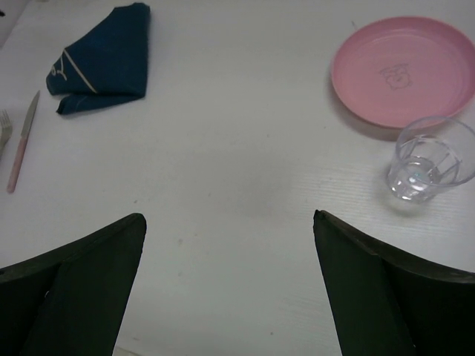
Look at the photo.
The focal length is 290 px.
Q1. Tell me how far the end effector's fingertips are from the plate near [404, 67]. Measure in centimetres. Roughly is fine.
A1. 43

